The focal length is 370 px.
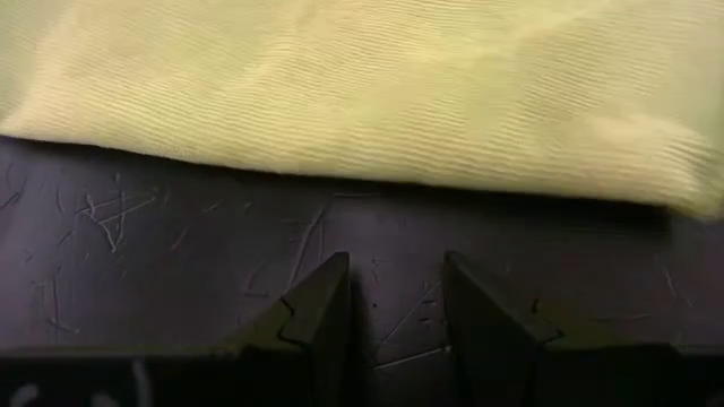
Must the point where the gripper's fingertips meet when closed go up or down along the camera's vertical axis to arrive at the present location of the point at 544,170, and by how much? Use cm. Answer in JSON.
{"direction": "up", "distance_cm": 2.9}

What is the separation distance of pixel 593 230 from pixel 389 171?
6.2cm

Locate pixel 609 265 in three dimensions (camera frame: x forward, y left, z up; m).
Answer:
(0.103, -0.069, -0.017)

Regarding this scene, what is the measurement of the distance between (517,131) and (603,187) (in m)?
0.027

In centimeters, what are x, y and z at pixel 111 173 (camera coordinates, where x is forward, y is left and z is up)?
(14.3, 10.0, 1.3)

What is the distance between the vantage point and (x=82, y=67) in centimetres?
15.3

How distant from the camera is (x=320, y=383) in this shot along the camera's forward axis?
0.066m

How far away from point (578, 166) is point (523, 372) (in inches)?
2.35

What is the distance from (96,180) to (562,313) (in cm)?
16.5

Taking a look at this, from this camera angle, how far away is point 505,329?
6.9 cm

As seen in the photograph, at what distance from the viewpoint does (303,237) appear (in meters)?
0.123

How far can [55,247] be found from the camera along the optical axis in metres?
0.134

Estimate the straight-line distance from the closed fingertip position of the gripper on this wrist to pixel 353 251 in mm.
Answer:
15

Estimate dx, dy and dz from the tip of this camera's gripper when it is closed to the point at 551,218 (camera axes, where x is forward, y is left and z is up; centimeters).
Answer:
(0.0, -4.6, 1.5)

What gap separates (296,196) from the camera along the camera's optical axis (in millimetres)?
127

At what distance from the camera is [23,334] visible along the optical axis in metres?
0.121

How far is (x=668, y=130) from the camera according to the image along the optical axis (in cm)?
9.7

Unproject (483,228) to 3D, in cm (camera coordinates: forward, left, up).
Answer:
(11.2, -3.6, -0.7)

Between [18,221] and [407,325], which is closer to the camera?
[407,325]

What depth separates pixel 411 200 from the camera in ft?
0.389

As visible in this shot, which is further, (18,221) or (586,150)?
(18,221)

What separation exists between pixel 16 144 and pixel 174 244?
0.327ft

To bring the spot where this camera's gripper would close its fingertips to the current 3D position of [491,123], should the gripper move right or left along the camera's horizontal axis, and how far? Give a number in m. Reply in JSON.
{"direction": "right", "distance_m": 0.027}

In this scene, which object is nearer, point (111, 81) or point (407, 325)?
point (407, 325)

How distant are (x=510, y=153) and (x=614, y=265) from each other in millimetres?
44
